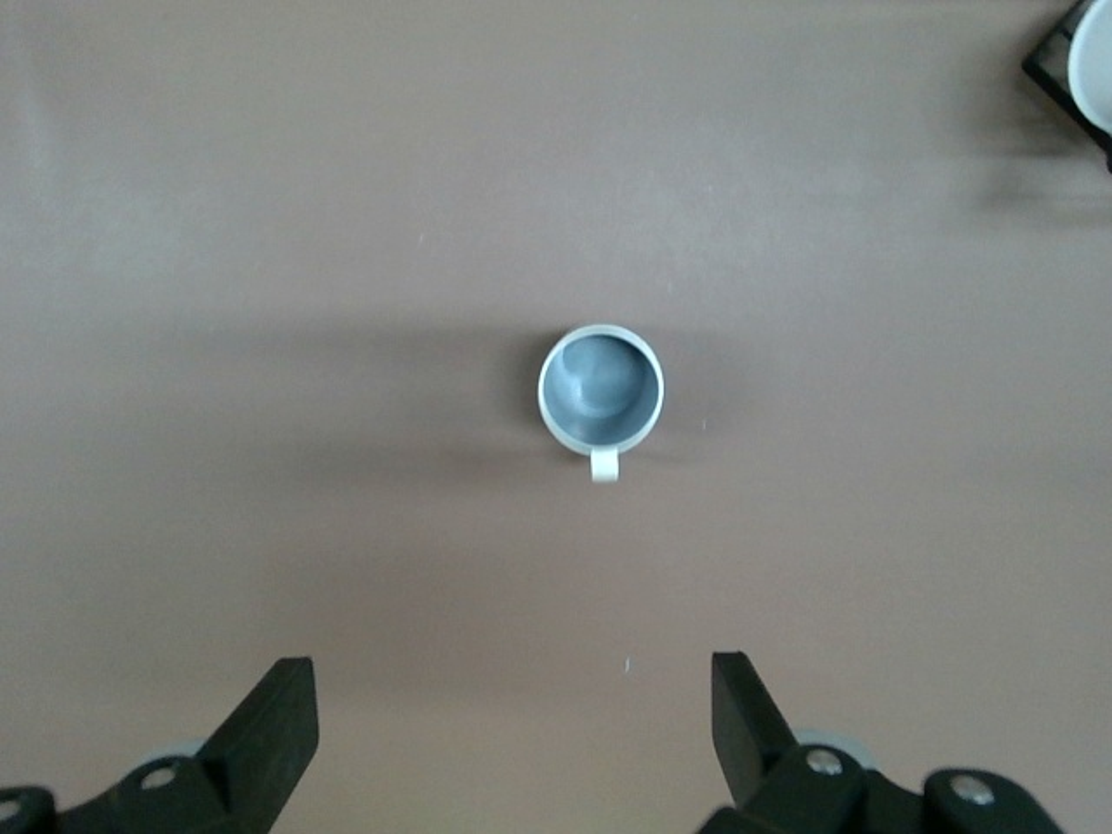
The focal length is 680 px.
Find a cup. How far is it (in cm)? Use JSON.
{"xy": [600, 390], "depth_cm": 51.3}
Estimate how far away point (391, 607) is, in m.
0.586
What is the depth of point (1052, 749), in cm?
58.6
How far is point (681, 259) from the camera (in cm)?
51.1
